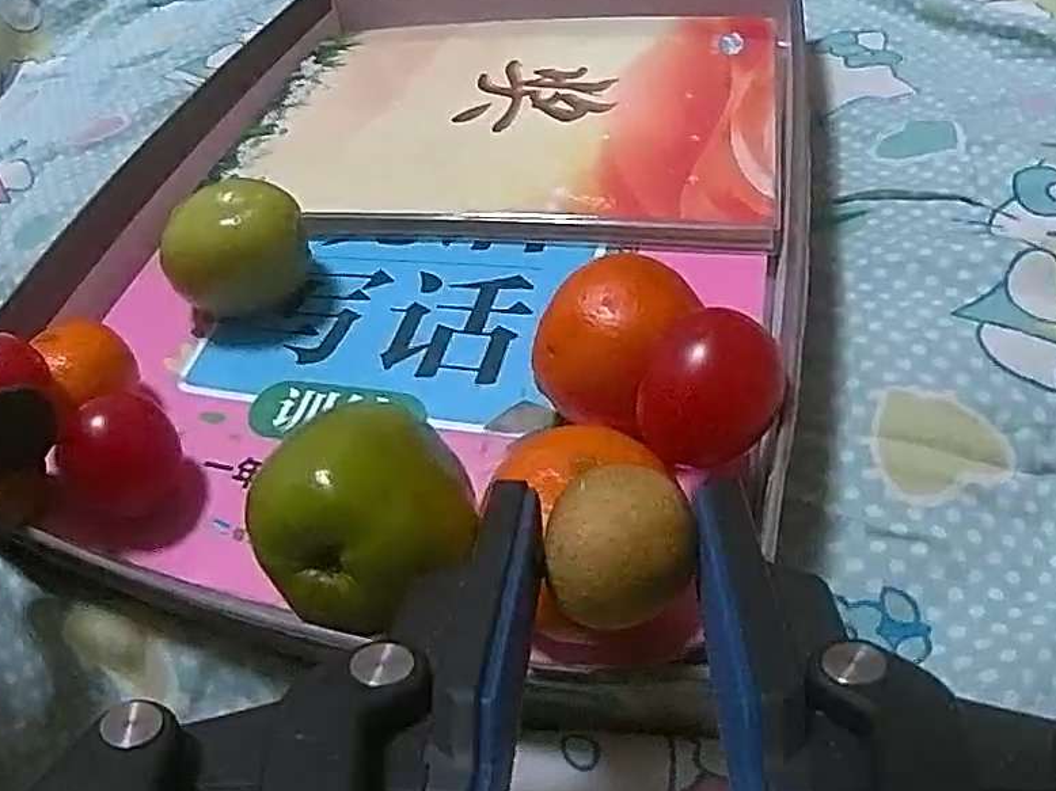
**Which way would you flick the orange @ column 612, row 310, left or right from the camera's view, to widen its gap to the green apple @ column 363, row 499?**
right

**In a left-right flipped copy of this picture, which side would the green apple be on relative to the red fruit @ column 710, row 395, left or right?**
right

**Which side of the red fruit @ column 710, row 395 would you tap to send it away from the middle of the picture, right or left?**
left

